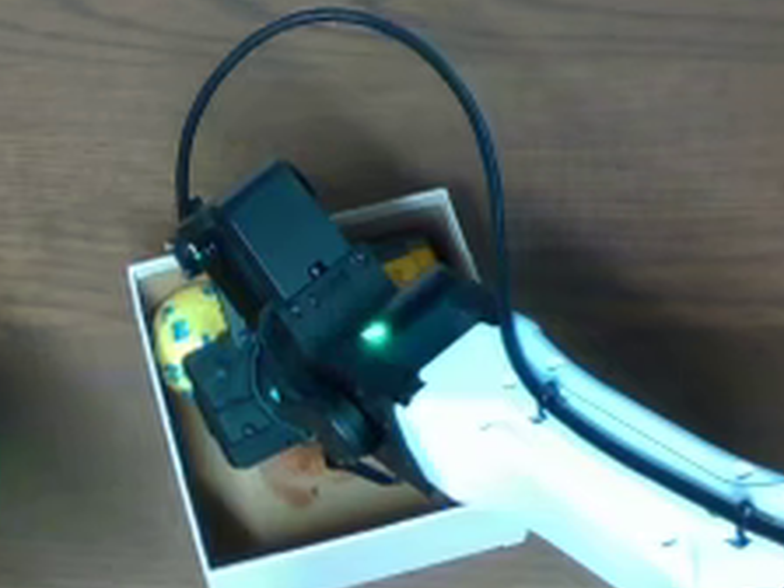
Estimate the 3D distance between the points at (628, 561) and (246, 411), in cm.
29.6
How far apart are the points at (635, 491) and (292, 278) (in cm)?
20.1
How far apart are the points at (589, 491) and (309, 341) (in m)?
0.174
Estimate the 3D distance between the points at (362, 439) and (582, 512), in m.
0.117
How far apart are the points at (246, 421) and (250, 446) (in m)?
0.012
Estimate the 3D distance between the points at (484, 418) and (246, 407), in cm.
23.2
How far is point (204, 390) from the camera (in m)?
0.793
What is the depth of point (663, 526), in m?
0.521
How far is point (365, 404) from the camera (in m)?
0.632
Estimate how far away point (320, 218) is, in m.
0.679
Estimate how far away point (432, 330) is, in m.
0.628
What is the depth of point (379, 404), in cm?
61.6
